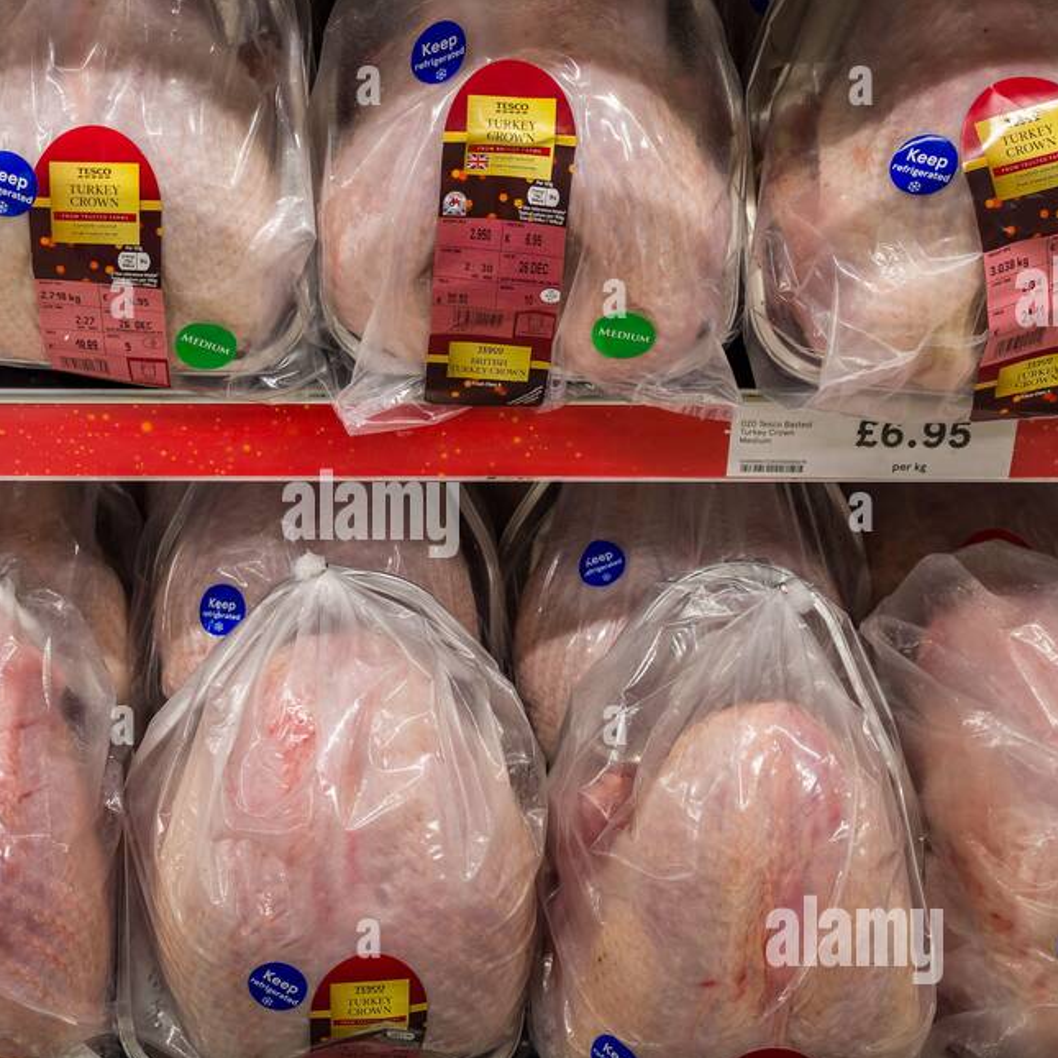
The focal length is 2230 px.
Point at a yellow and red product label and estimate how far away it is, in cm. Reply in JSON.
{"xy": [501, 238], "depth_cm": 99.2}
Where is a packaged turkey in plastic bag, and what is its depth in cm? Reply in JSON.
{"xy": [734, 873], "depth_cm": 104.0}
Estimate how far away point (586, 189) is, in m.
0.997
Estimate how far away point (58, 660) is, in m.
1.140
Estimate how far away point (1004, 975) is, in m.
1.091
